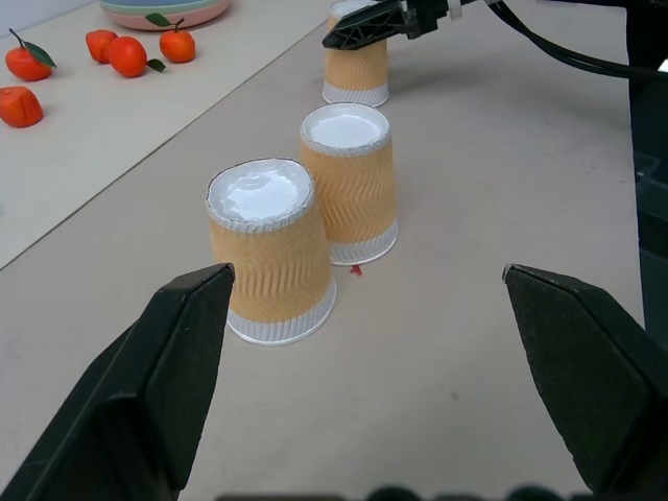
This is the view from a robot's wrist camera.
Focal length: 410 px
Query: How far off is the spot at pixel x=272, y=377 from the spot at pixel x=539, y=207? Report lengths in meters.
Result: About 0.23 meters
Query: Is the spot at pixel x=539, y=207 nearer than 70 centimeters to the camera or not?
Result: Yep
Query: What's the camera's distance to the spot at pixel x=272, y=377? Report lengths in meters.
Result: About 0.23 meters
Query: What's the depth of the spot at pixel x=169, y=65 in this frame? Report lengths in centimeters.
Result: About 51 centimeters
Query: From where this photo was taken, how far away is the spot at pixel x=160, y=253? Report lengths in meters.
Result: About 0.29 meters
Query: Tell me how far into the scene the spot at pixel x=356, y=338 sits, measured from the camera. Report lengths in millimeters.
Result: About 243 millimeters
